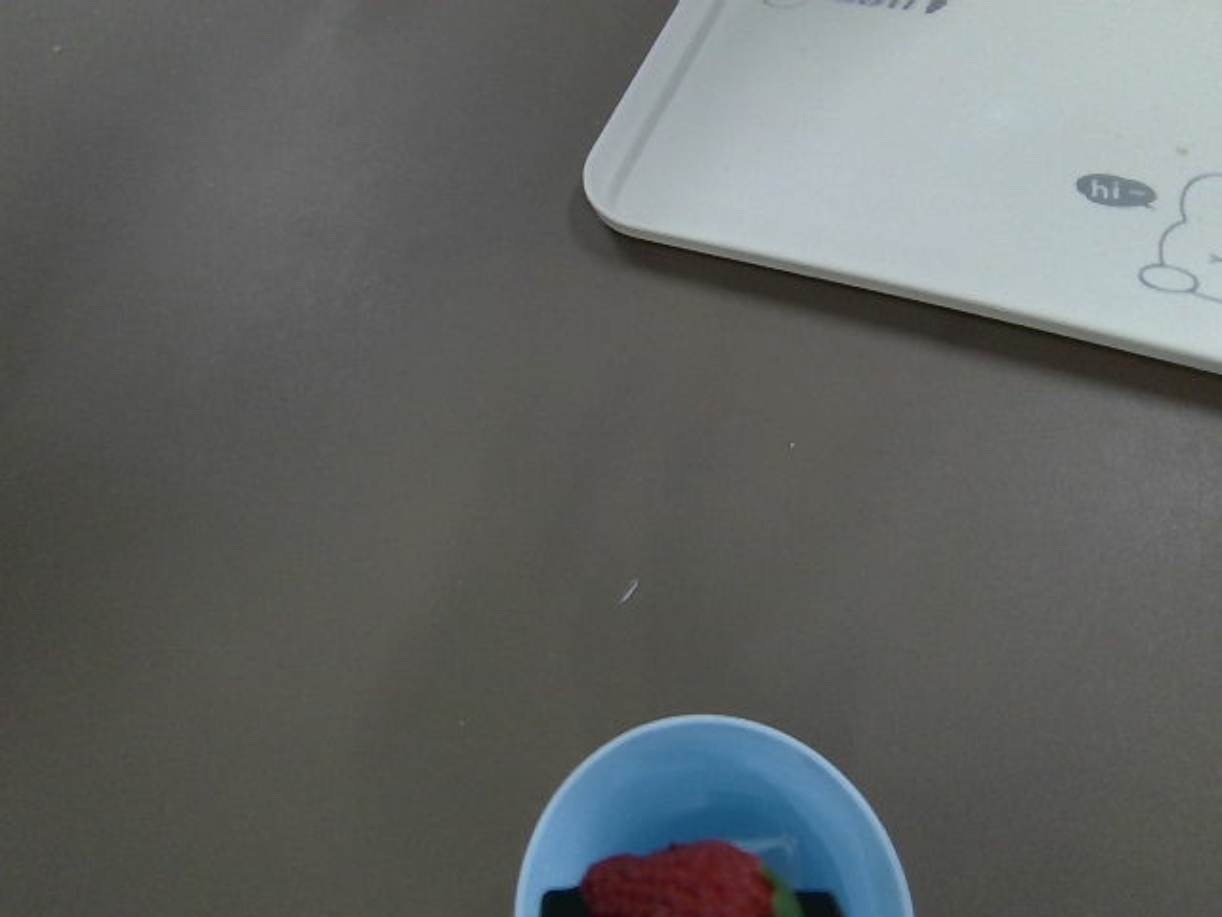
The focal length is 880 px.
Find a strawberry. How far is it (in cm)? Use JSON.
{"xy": [707, 877], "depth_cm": 13.8}
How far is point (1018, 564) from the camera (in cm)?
27.7
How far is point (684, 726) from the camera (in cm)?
18.9
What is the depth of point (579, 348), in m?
0.343
